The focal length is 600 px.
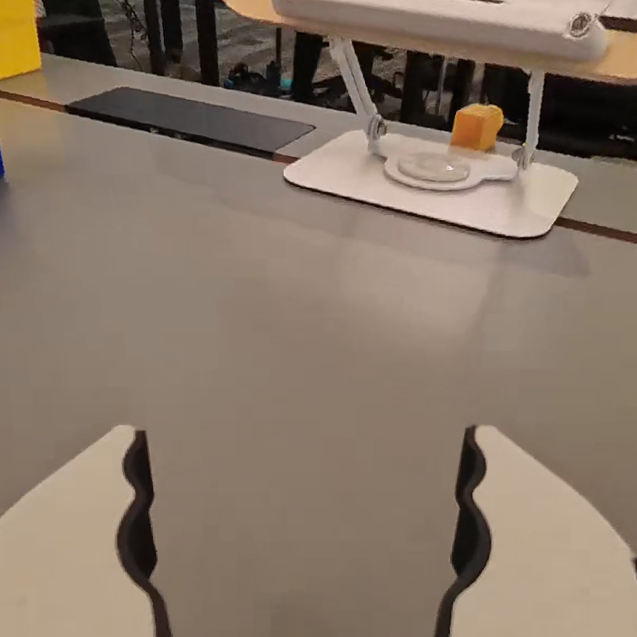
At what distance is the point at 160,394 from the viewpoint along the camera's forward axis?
0.30m

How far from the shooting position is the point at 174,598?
0.639ft

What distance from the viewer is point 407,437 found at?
0.28m

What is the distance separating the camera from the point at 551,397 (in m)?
0.31

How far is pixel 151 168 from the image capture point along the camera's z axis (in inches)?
22.21

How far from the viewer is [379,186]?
0.54m

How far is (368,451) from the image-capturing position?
0.27 meters

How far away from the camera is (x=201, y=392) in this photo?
0.30 m
